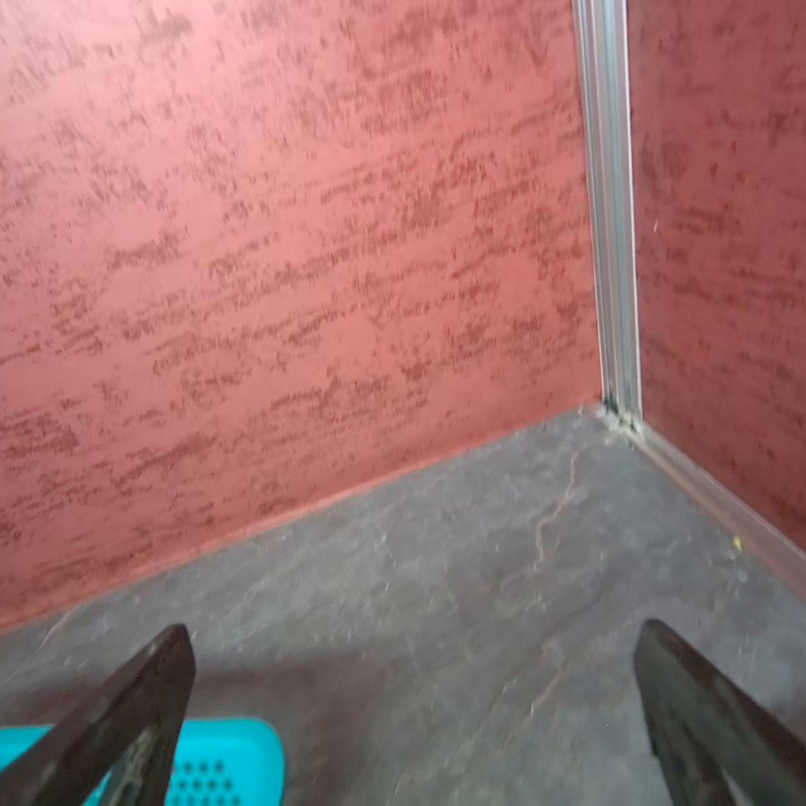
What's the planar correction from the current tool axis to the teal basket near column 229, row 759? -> left: 10.3 centimetres, then down: 20.0 centimetres
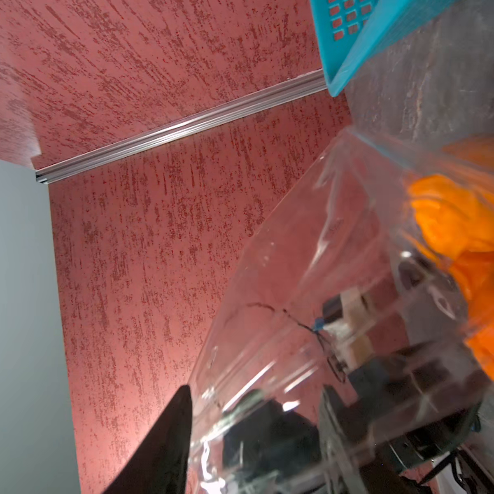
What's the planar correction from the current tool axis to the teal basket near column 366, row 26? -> right: 6.2 centimetres, then up: 12.0 centimetres
